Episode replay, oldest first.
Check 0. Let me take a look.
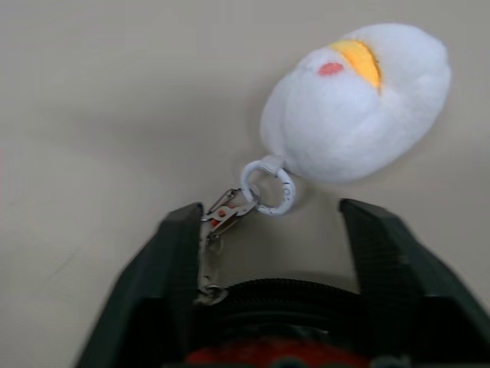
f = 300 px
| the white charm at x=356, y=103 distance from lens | 8.7 cm |
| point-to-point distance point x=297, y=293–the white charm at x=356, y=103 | 5.8 cm |
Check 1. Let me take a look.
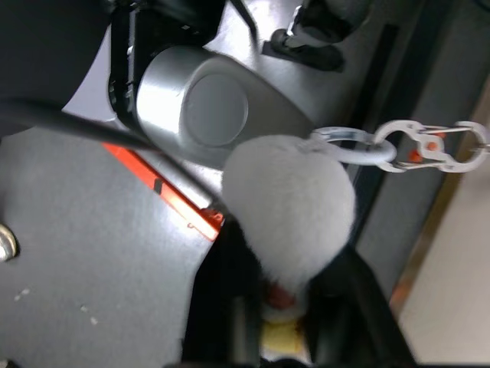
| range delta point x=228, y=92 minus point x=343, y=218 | 15.8 cm |
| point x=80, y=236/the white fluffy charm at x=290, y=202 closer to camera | the white fluffy charm at x=290, y=202 |
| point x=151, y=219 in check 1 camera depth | 92.3 cm |
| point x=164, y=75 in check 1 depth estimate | 21.5 cm |
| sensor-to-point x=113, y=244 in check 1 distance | 96.3 cm |
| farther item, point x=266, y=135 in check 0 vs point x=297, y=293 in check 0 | point x=266, y=135 in check 0 |
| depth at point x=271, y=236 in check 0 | 11.0 cm |
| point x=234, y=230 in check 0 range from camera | 11.3 cm |
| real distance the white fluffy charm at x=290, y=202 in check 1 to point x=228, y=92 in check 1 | 17.8 cm |
